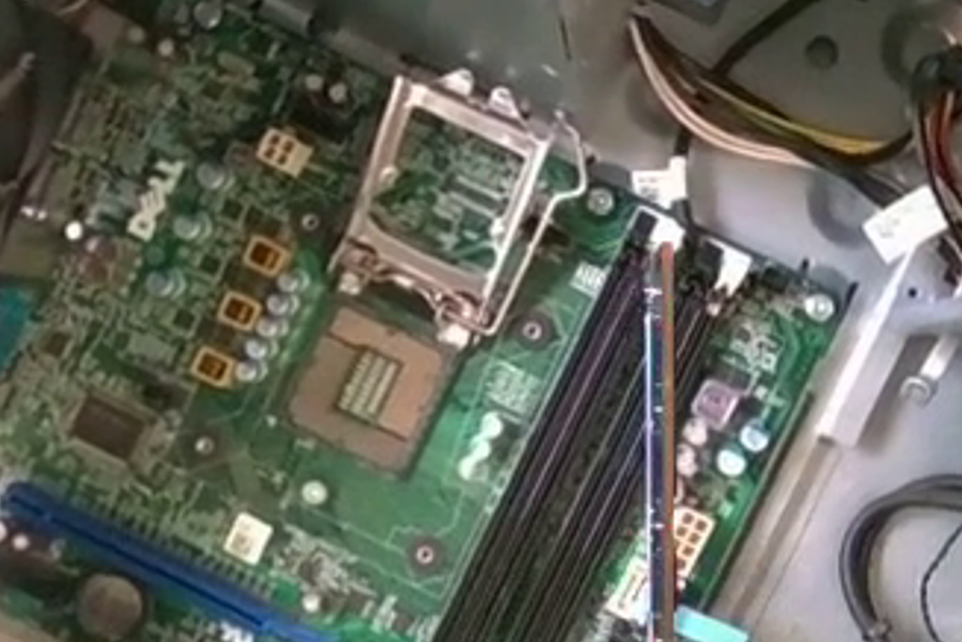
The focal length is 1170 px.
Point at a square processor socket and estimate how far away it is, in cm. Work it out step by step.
Location: (375, 381)
Endpoints: (309, 361), (432, 416)
Size in the image = sqrt((432 - 309)**2 + (416 - 361)**2) = 135 px
True size ~ 4.1 cm
Distance from the camera = focal length * true size / size in the image = 1170 * 4.1 / 135 = 35.5 cm
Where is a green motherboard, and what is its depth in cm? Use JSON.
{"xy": [275, 428], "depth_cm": 35.2}
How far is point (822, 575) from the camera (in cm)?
36.3
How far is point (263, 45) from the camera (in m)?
0.35
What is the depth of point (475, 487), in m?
0.35
